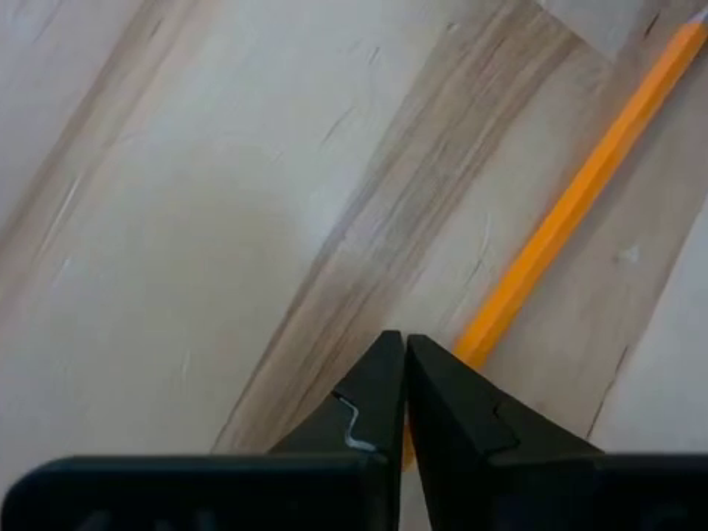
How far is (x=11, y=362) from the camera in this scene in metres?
0.09

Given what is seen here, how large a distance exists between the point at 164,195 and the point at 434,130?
0.199 ft

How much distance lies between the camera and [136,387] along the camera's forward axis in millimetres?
97

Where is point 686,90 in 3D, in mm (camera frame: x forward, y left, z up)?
(126, -89, 47)

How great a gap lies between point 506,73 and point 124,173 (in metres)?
0.09

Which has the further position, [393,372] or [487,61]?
[487,61]

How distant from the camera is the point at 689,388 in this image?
126 millimetres

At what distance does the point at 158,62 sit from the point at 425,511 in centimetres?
11.4

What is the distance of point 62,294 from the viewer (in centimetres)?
9.3

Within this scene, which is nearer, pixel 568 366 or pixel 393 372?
pixel 393 372

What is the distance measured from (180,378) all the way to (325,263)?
0.04 m

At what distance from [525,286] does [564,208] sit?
0.02 metres

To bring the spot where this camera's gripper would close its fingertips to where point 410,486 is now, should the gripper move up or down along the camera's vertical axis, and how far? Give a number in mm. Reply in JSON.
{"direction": "down", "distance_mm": 31}

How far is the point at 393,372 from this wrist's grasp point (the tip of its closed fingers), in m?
0.03

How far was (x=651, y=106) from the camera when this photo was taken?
121mm

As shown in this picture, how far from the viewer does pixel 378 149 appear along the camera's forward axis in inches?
4.22

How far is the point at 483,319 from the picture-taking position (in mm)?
112

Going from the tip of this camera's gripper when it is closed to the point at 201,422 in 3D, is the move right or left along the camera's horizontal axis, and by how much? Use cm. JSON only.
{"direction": "left", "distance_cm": 4.4}

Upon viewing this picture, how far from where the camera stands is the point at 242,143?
100mm

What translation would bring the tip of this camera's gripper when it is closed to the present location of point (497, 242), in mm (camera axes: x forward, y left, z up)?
(4, -23, 26)

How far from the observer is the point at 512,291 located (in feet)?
0.37

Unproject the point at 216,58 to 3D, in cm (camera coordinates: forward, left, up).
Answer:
(9.9, 2.8, 4.3)

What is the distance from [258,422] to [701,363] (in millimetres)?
118

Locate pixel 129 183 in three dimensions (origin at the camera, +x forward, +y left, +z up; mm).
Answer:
(96, 45, 16)
